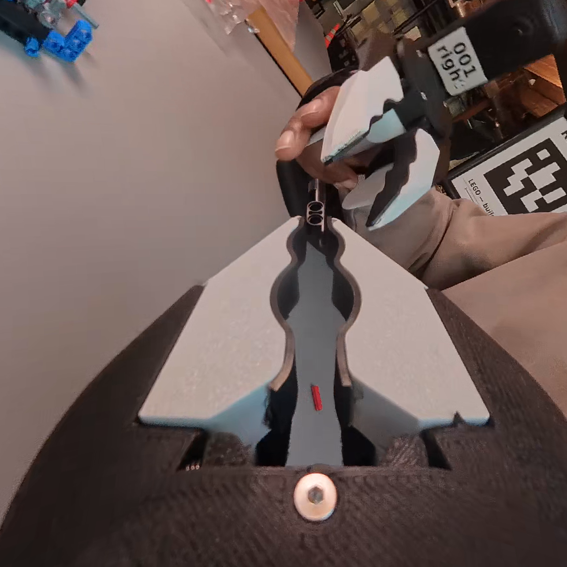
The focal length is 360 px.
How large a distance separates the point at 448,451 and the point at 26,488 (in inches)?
2.64

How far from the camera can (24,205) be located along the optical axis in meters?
0.150

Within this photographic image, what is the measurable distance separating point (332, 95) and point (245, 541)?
22.4 centimetres

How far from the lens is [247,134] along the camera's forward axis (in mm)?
361

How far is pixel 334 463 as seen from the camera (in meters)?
0.232

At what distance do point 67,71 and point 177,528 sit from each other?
9.29 inches

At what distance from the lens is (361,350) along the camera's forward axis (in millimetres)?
78

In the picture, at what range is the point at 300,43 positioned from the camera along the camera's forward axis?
0.773m

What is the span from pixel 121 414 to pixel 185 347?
17mm

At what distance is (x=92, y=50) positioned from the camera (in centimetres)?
22.6

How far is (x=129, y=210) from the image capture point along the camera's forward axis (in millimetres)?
192

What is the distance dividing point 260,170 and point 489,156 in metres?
0.690

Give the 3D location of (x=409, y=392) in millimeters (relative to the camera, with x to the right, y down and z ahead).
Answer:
(25, 21, 69)

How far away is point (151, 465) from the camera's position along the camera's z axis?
62mm

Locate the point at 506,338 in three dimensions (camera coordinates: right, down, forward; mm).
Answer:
(198, 48, 299)

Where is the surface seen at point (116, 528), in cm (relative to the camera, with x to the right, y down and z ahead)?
(-2.1, 3.2, 5.2)

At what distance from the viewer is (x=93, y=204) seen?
0.176 meters
